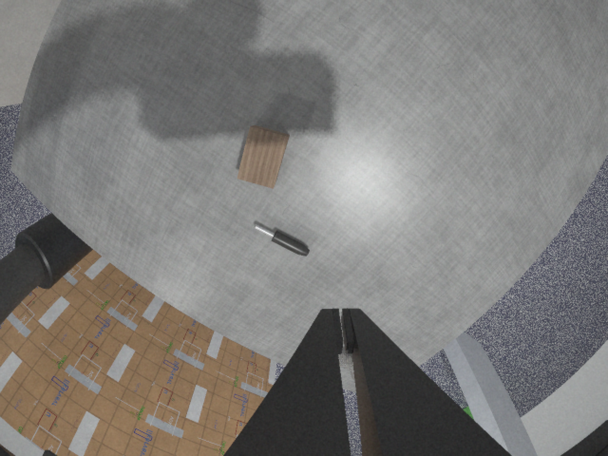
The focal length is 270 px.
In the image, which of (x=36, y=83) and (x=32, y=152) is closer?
(x=36, y=83)

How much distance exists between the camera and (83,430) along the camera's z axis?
24.7 cm

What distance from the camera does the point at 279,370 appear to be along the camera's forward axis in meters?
1.371

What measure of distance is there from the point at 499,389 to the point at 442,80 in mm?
1458

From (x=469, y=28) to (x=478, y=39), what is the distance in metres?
0.012

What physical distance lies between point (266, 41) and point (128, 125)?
0.442ft

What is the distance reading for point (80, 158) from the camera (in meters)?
0.195

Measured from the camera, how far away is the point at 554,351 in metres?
1.512

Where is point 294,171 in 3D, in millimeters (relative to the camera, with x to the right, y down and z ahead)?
(-8, -44, 205)

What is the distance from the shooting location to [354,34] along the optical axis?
0.159 meters

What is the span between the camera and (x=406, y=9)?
14.7cm

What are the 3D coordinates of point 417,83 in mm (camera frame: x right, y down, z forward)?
(87, -111, 173)

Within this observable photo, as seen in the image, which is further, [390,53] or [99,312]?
[99,312]

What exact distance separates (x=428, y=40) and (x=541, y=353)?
265.6cm

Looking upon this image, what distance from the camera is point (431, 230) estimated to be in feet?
0.741

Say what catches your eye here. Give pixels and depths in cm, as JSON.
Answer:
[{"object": "plug", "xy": [285, 241], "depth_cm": 22.0}, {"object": "block", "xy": [262, 156], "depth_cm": 18.3}]

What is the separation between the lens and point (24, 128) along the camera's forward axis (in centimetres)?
17.4

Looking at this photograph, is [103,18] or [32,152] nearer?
[103,18]
